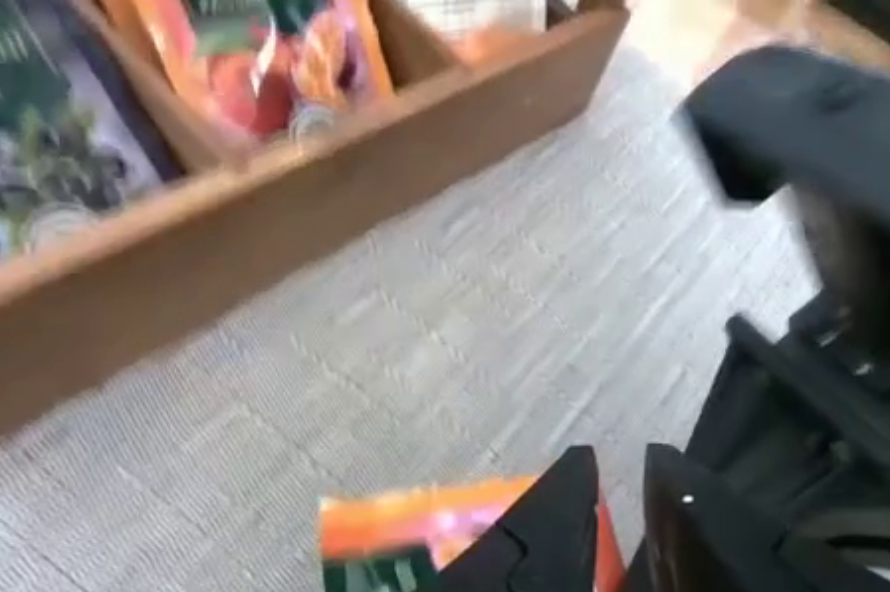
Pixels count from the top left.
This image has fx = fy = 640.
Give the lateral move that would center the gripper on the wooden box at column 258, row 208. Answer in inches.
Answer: Left: 3.2 inches
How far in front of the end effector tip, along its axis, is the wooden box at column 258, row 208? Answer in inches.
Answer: 2.6 inches
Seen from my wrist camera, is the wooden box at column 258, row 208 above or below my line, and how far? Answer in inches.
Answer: Up: 1.5 inches
